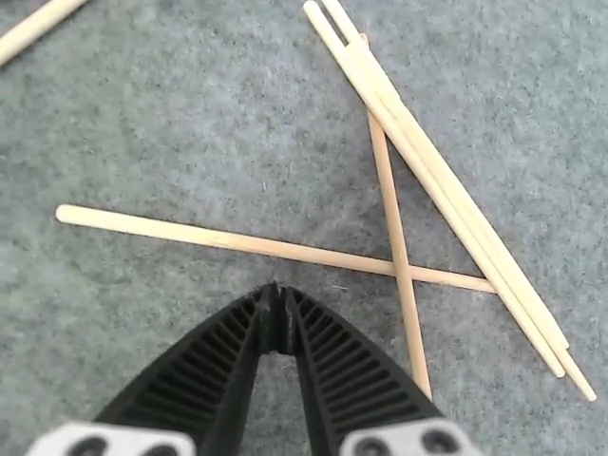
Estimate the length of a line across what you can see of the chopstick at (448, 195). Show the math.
Actual span ≈ 18.5 cm
Edges: (347, 47), (578, 387)
Span in pixels = √((578 - 347)² + (387 - 47)²) = 411 px
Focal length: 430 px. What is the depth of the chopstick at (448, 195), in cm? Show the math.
Distance = focal length × actual span / span in pixels = 430 × 18.5 / 411 = 19.4 cm
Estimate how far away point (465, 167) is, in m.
0.201
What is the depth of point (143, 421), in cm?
7.8
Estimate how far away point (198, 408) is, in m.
0.084
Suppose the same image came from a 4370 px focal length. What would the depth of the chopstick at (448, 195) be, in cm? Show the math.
Distance = focal length × actual span / span in pixels = 4370 × 18.5 / 411 = 196.7 cm
